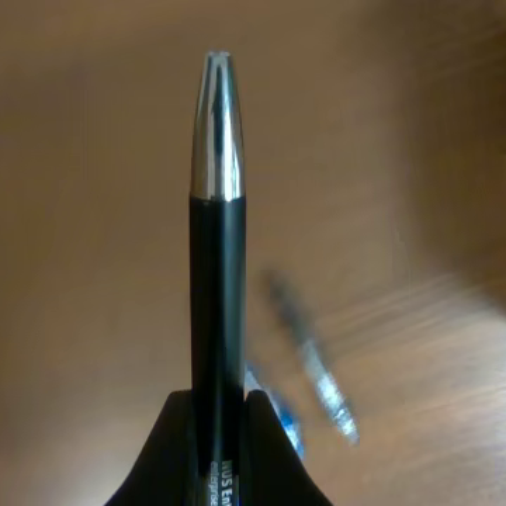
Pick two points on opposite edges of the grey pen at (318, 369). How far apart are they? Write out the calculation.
True size ~ 14.6 cm
Opposite edges: (272, 271), (353, 443)
Size in the image = sqrt((353 - 272)**2 + (443 - 271)**2) = 190 px
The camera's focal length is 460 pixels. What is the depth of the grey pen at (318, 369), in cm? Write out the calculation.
Depth = focal length * true size / size in the image = 460 * 14.6 / 190 = 35.3 cm
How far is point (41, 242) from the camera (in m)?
0.347
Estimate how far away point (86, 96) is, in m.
0.337
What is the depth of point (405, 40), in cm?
32.3
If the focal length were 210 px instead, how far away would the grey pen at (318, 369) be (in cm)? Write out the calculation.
Depth = focal length * true size / size in the image = 210 * 14.6 / 190 = 16.1 cm
